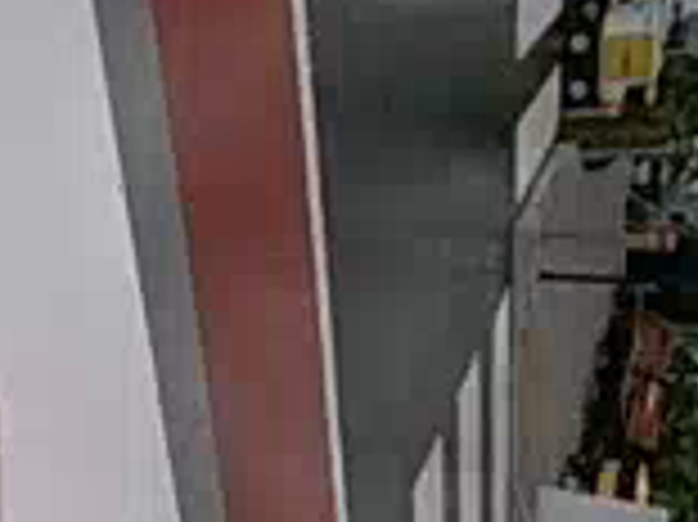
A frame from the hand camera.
the point at (x=358, y=38) or the point at (x=434, y=348) farther away: the point at (x=434, y=348)
depth of the point at (x=547, y=317): 7.99 m
the point at (x=547, y=317) distance from the point at (x=434, y=348): 3.31 m
the point at (x=218, y=299) depth estimate: 2.62 m
depth at the point at (x=101, y=159): 0.48 m
